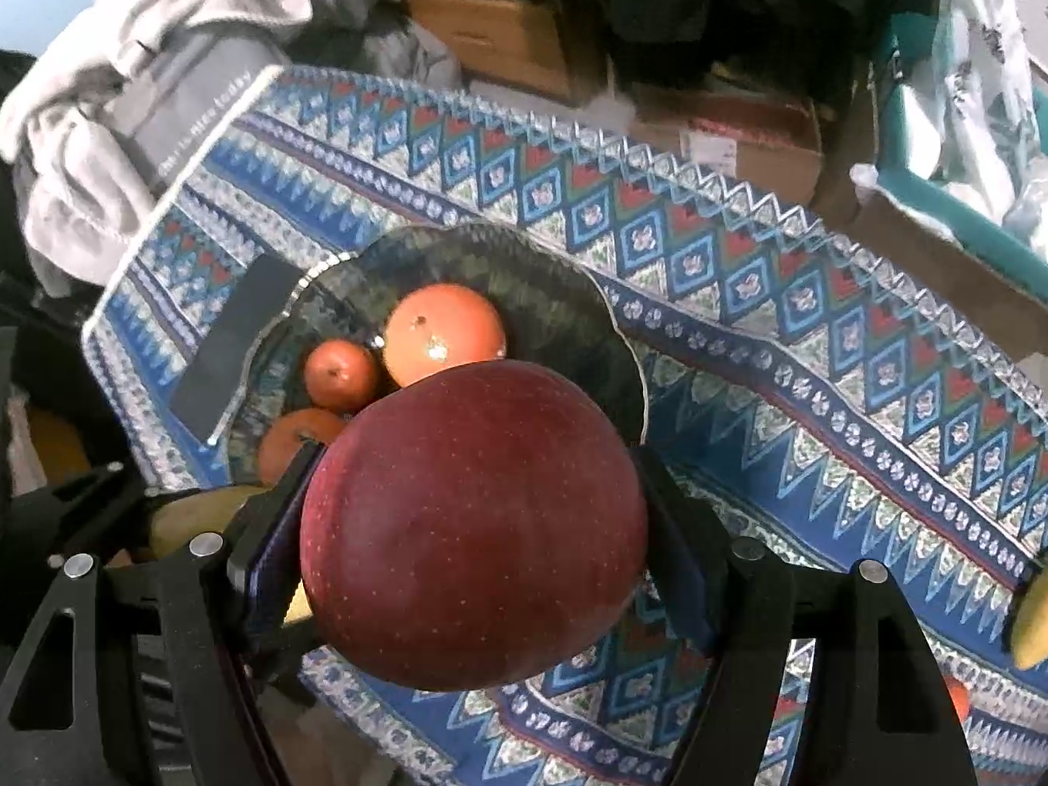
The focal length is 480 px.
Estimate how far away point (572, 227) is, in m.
0.289
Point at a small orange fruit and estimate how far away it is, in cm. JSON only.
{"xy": [442, 326], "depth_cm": 24.2}
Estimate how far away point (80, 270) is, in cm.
41.8
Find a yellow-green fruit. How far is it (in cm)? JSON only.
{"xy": [207, 511], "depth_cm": 15.0}
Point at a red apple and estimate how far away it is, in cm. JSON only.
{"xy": [472, 538], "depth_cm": 7.2}
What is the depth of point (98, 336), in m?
0.399
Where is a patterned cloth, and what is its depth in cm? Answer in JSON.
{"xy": [844, 420], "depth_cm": 18.8}
